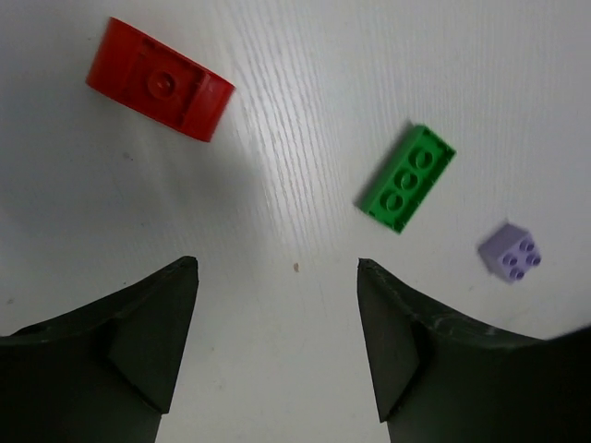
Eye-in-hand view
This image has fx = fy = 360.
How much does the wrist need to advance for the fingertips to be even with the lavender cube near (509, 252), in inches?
2.8 inches.
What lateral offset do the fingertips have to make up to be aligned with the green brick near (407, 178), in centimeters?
8.1 centimeters to the right.
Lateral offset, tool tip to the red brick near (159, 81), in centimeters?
5.4 centimeters to the left.
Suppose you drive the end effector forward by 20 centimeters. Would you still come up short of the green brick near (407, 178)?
No.
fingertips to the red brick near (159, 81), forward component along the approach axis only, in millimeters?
72 millimeters.
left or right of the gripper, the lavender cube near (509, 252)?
Right.
